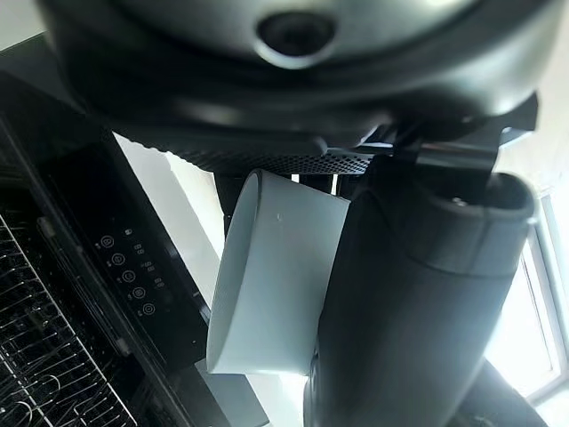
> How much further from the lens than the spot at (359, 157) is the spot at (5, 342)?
By about 0.27 m.
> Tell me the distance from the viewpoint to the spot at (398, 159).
0.06 m.
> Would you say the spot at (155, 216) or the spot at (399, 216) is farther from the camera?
Looks like the spot at (155, 216).
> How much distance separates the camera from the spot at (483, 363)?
The camera is 0.07 m from the spot at (483, 363).
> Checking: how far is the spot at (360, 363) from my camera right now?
The camera is 0.07 m from the spot at (360, 363).
